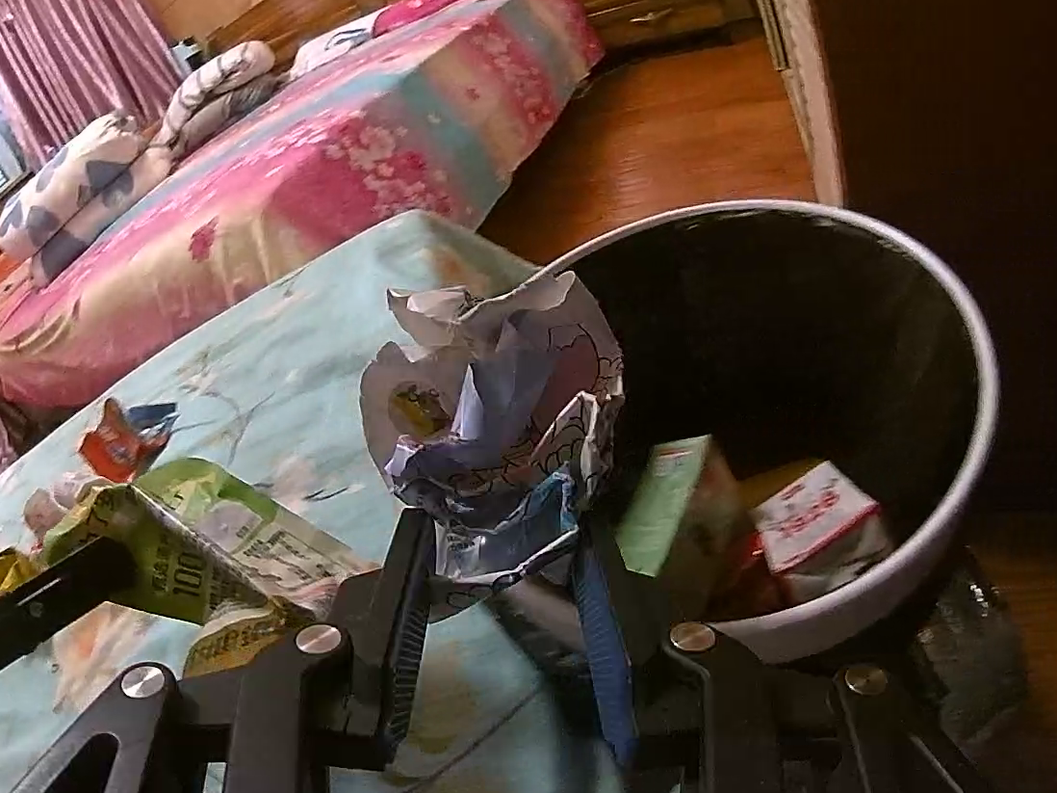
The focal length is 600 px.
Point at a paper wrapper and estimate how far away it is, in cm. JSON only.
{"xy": [487, 423], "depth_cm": 11.6}
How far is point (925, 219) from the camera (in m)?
0.282
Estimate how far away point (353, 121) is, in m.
0.842
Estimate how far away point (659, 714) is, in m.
0.067
